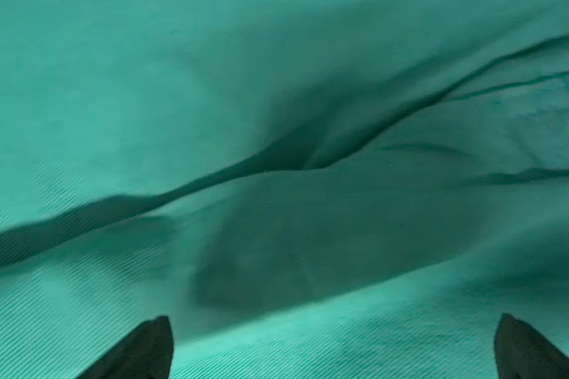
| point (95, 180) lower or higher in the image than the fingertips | Higher. |
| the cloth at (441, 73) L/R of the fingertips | Right. |
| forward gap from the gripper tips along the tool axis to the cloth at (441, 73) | 6.4 cm. |
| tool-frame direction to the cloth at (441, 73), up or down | Up. |
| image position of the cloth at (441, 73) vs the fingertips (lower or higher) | Higher. |
